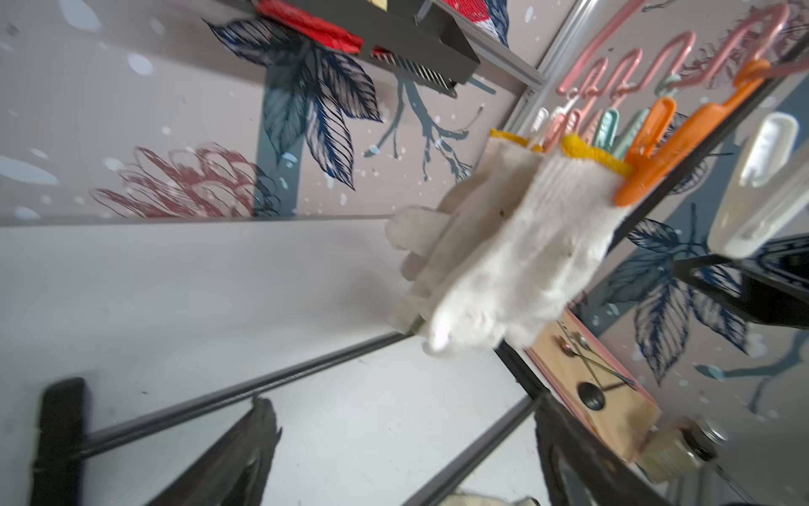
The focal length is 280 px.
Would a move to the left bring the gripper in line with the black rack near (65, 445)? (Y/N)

Y

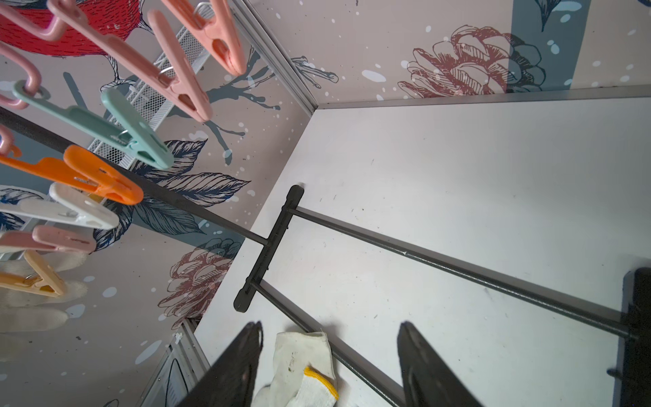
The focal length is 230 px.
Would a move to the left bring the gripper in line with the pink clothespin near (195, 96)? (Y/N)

Y

